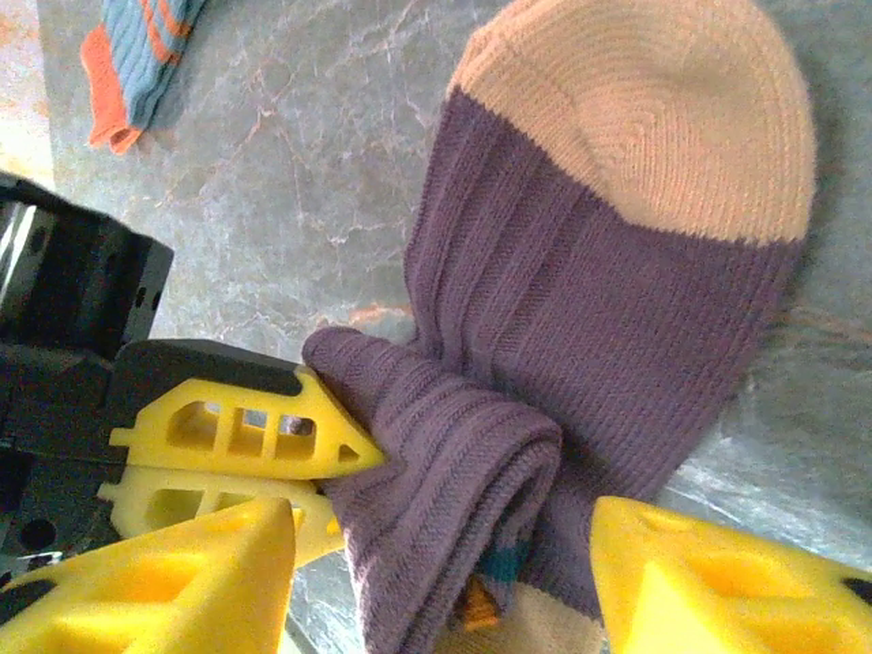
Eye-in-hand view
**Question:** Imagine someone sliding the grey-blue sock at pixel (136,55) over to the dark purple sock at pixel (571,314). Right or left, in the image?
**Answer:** Right

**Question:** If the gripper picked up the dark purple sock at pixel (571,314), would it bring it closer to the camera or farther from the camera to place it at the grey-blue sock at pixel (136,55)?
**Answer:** Farther

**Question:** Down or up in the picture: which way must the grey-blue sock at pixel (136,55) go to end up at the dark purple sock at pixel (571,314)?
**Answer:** Down

